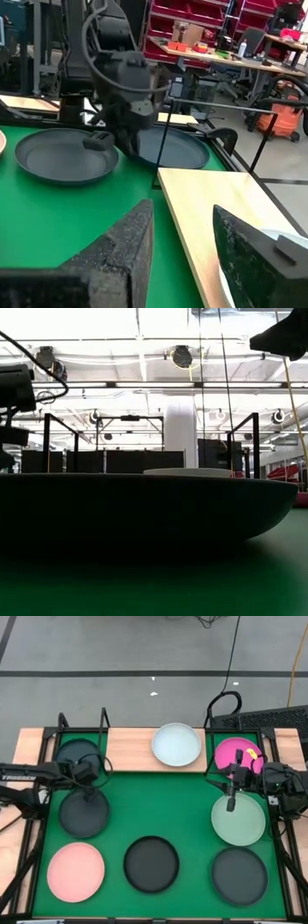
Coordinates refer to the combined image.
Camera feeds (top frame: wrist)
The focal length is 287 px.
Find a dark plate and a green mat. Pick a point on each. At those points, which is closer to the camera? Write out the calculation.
Dark plate: at (66, 159), depth ≈ 55.8 cm
Green mat: at (44, 207), depth ≈ 44.1 cm
Compare the depths: 44.1 < 55.8
Answer: green mat
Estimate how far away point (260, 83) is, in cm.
343.0
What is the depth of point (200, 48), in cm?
294.1
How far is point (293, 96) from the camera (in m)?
3.027
